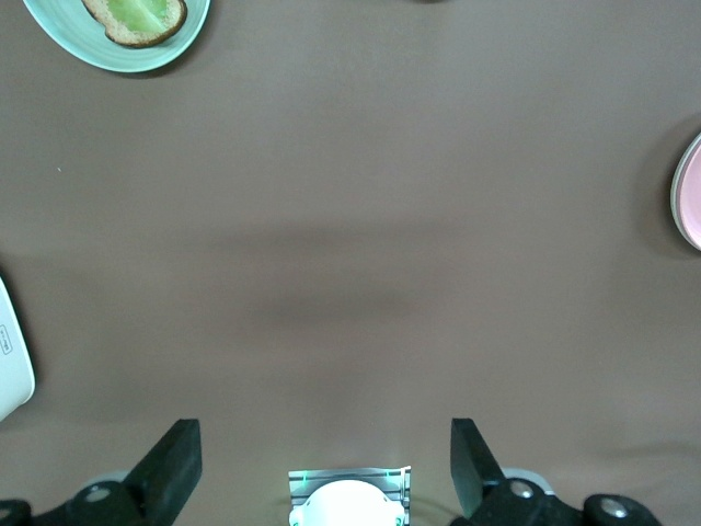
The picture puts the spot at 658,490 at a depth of 71.6 centimeters.
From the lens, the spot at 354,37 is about 47.9 centimeters away.
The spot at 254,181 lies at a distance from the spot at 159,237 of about 14.5 centimeters.
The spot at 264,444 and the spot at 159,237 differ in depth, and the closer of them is the spot at 159,237.
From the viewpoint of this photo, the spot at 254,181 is 52.5 centimeters away.
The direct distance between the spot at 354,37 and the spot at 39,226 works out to 45.3 centimeters.
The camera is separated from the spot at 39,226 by 53.4 centimeters.
